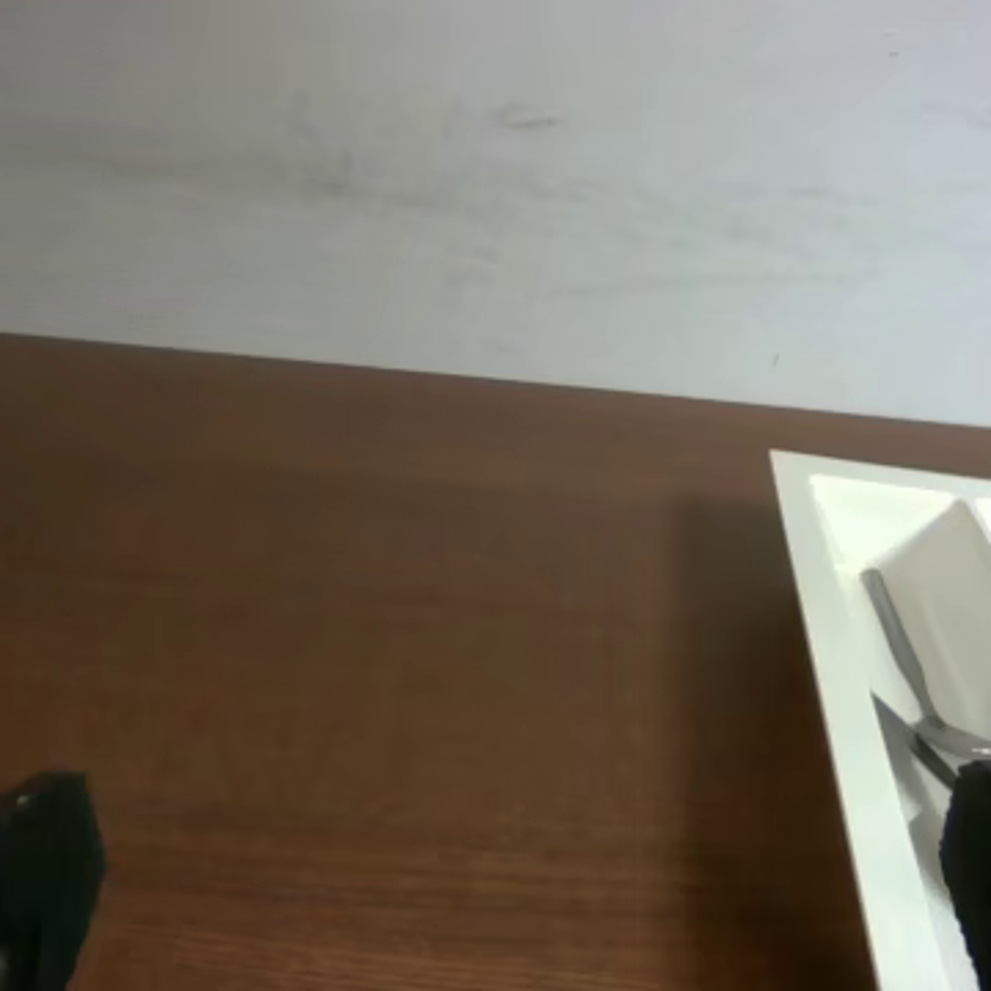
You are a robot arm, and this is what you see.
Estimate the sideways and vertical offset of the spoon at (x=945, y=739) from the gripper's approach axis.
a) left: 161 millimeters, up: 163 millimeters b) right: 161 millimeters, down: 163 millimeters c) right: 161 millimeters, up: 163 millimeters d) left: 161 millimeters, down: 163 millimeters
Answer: b
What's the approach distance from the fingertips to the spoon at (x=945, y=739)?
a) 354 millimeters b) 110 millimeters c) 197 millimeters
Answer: c
